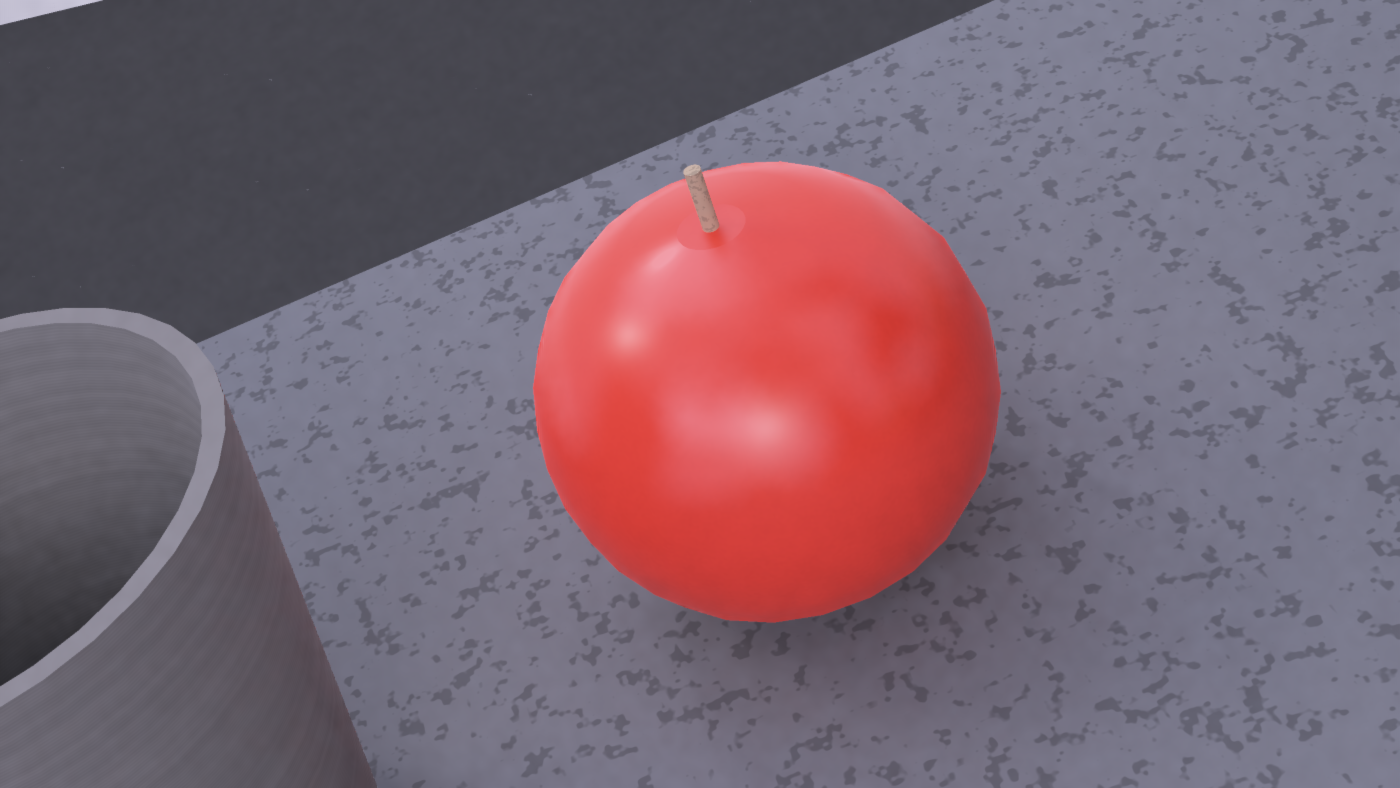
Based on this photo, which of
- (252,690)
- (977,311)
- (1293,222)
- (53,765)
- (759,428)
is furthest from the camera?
(1293,222)

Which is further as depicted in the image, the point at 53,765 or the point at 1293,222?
the point at 1293,222

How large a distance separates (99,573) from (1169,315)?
17.9 centimetres

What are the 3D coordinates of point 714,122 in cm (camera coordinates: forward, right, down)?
(41.6, 0.3, -5.7)

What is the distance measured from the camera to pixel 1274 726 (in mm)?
271

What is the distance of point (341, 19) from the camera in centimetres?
250.6

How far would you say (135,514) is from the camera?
0.280m

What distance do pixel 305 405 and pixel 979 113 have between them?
0.145 m

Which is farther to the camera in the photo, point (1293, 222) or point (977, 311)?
point (1293, 222)

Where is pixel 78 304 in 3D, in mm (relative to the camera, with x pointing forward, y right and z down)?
(2184, -689, -99)

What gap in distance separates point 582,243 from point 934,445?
0.459 ft

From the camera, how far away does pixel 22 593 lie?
11.19 inches

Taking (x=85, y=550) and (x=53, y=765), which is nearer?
(x=53, y=765)

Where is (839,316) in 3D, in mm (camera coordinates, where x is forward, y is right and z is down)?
(268, 19, -11)

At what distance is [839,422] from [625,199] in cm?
14.8

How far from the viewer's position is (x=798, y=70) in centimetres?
214.1

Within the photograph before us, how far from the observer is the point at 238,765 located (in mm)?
241

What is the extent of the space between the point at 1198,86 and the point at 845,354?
147 millimetres

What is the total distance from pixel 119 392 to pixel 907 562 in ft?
0.371

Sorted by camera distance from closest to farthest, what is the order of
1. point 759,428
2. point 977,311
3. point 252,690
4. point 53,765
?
point 53,765, point 252,690, point 759,428, point 977,311

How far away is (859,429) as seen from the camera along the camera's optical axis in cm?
26.8

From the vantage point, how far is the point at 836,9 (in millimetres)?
2210

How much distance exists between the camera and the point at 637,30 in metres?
2.292
